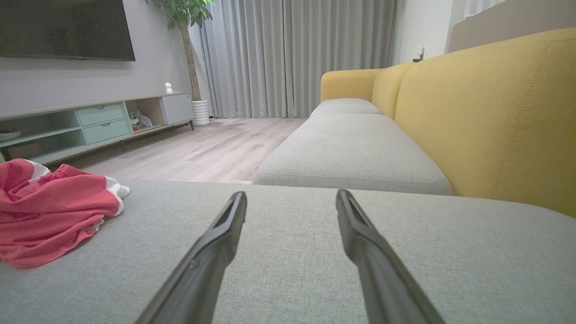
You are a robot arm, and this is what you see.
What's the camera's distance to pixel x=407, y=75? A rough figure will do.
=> 1.30 meters
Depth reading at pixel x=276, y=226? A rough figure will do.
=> 0.32 meters
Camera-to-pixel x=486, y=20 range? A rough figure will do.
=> 1.02 meters
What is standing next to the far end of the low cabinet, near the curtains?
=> A tall potted plant in a white pot is standing there.
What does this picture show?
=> It shows a living room seen from a gripper over a grey sofa seat, with crumpled red fabric on the left, yellow backrests on the right, and a TV, a low cabinet and a potted plant beyond.
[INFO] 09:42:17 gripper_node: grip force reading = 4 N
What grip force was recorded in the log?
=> The recorded grip force was 4 N.
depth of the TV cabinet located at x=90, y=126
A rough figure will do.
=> 1.78 meters
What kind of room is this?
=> It is a living room.
